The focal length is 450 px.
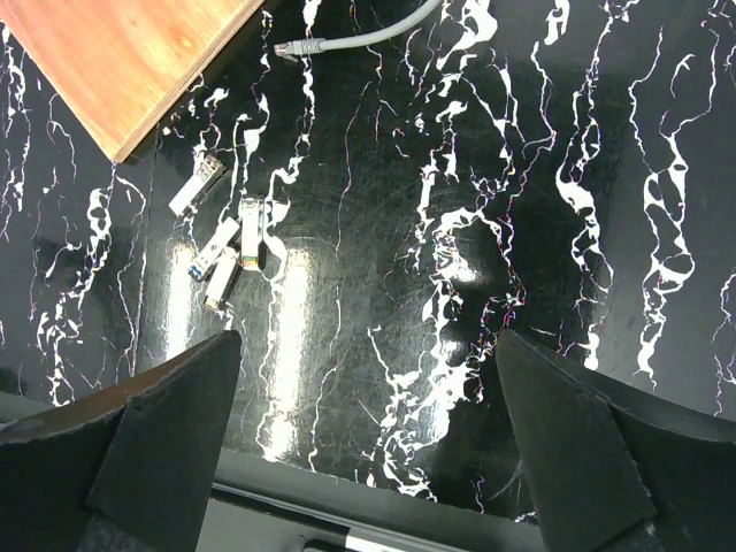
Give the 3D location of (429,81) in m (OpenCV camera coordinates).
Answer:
(0.041, -0.144, 0.323)

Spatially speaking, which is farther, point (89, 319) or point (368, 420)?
point (89, 319)

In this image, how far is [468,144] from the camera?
1.043ft

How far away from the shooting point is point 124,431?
0.080 meters

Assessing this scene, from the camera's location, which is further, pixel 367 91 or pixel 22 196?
pixel 22 196

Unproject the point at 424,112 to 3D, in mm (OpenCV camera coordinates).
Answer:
(38, -122, 324)

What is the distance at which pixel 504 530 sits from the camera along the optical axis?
1.074 ft

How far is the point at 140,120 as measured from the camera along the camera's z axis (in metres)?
0.366

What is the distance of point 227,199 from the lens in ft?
1.196

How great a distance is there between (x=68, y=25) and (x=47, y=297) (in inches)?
9.38

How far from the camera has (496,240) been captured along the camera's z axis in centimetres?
31.6

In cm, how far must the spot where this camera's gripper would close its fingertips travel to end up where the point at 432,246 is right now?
18.8

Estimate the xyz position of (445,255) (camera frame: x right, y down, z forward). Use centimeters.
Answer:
(5.3, -1.8, 32.5)

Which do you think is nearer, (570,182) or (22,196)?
(570,182)

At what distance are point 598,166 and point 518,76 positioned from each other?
0.083 metres

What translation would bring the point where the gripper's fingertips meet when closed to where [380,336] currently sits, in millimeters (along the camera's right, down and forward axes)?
(7, 22, 189)

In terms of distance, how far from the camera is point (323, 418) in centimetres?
35.2

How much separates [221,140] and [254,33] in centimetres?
8.8

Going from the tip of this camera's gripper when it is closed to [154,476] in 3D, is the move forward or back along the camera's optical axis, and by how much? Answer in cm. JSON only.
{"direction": "back", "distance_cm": 5.8}

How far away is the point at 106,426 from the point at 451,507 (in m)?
0.315

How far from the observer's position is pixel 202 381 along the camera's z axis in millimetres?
117

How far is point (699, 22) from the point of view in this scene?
11.11 inches

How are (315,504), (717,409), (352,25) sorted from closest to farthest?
(717,409) → (352,25) → (315,504)

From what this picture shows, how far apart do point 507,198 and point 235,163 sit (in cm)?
21.4

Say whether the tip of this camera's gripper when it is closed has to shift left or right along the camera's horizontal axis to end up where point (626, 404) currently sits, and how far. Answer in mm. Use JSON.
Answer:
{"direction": "right", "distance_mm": 49}

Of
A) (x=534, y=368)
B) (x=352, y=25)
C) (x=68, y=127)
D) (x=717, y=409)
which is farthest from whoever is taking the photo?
(x=68, y=127)

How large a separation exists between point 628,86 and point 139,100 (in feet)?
1.205
